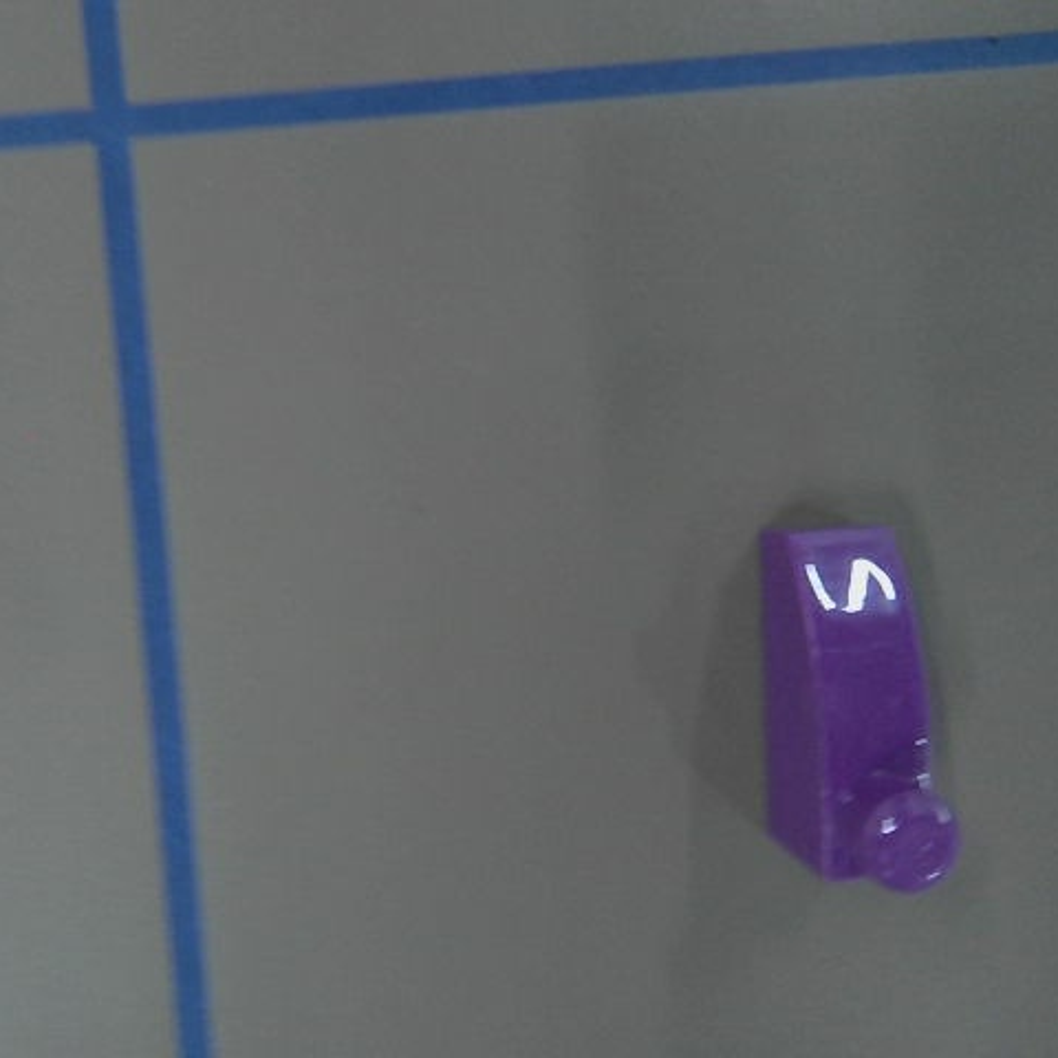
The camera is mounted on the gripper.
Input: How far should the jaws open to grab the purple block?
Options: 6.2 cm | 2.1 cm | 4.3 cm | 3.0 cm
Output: 4.3 cm
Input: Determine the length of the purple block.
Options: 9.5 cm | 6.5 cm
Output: 9.5 cm
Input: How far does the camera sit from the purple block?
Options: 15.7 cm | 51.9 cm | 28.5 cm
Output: 28.5 cm
